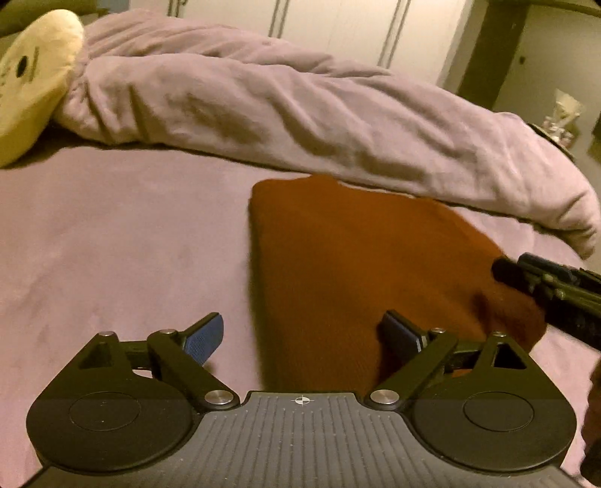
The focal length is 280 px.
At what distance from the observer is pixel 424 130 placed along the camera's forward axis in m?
0.391

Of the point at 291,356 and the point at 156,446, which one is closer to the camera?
the point at 156,446

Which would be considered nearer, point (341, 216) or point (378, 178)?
point (341, 216)

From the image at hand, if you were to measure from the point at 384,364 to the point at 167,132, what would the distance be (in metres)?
0.394

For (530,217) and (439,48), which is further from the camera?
(439,48)

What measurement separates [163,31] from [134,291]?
24.12 inches

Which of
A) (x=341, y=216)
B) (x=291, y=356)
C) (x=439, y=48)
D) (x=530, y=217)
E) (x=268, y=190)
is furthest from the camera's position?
(x=439, y=48)

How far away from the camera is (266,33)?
5.077 feet

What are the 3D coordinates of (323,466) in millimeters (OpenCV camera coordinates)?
(4, 41, 40)

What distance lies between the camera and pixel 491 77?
6.998 ft

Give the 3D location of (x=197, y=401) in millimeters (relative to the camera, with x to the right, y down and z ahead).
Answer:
(-27, 40, 59)

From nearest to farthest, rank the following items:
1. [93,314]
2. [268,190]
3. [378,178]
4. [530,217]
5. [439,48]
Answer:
1. [93,314]
2. [268,190]
3. [378,178]
4. [530,217]
5. [439,48]

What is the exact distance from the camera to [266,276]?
20.2cm

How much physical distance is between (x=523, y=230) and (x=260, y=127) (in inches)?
19.77

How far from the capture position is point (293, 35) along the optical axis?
5.124 ft

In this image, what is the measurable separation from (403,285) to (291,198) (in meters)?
0.143

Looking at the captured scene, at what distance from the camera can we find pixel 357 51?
1617mm

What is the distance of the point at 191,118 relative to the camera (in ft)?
1.126

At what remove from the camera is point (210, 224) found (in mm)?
275

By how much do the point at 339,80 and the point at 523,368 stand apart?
1.506ft

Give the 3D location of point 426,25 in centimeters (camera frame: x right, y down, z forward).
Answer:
(88.8, -157.0, 137.3)

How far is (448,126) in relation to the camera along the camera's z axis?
0.391 meters

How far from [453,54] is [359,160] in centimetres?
201.8
